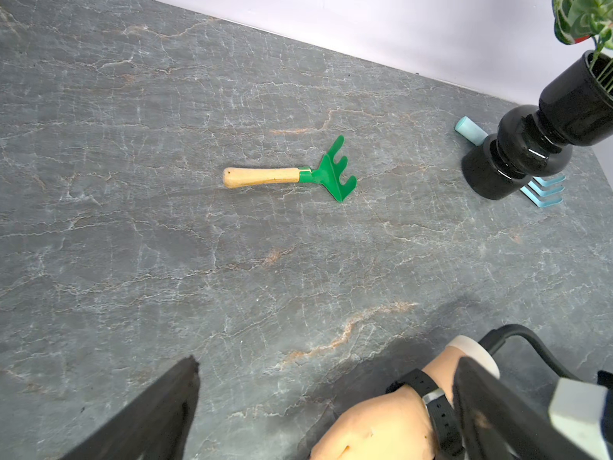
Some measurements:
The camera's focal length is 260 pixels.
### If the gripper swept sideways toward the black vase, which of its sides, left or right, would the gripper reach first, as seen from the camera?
left

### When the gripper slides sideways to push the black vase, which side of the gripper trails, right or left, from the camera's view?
left

